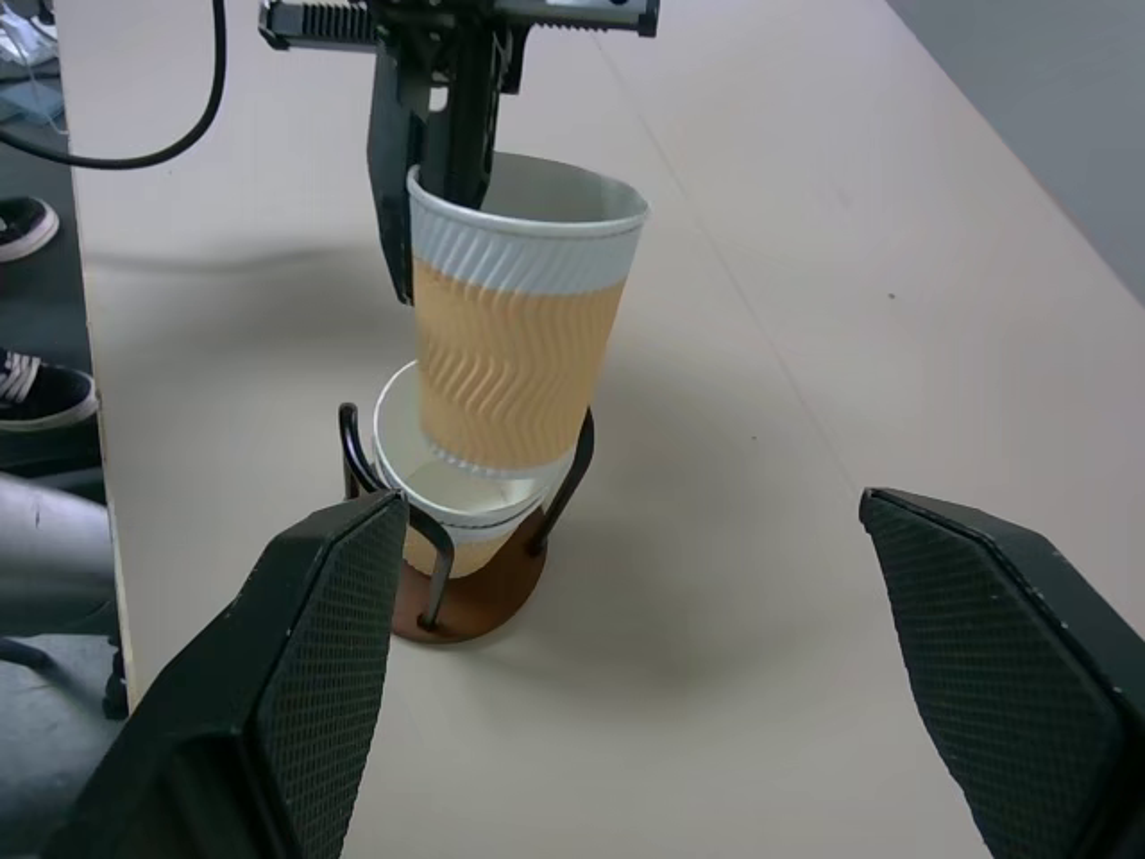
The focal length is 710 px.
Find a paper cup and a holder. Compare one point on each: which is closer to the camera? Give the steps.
Paper cup: at (519, 278), depth ≈ 18.1 cm
Holder: at (487, 598), depth ≈ 33.3 cm
Comparison: 18.1 < 33.3
Answer: paper cup
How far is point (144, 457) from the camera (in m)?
0.340
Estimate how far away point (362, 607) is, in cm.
8.3
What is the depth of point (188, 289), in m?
0.389
